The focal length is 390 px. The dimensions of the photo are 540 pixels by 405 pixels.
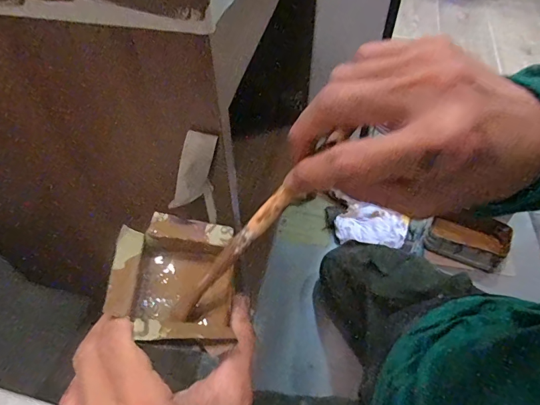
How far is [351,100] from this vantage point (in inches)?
7.42

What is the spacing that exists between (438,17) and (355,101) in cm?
202.3

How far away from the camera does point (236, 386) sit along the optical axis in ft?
0.717

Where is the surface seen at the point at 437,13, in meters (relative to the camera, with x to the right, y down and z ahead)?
(0.778, -0.880, 1.860)

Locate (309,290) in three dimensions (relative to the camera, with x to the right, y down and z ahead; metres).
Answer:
(0.086, 0.191, 0.857)

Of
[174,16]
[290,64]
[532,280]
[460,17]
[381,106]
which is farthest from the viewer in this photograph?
[460,17]

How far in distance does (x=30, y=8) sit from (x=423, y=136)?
25.6cm

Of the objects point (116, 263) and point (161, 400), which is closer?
point (161, 400)

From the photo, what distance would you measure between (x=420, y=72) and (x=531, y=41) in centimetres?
174.9

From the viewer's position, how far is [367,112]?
0.617 feet

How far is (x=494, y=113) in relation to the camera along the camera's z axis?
0.585 feet

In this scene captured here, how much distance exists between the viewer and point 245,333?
0.241m

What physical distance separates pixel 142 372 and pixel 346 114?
0.163m

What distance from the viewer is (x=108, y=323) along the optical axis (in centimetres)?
21.3

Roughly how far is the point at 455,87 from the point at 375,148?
41mm

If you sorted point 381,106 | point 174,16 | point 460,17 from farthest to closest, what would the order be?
point 460,17 > point 174,16 > point 381,106

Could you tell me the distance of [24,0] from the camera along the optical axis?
0.246m

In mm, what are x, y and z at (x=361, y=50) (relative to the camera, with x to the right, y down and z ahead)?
(49, -82, 214)

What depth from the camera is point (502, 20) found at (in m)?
1.562

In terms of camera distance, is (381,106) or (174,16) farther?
(174,16)

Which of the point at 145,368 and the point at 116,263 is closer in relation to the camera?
the point at 145,368

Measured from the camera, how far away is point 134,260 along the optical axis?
0.806 ft

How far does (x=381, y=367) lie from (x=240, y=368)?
37.0cm
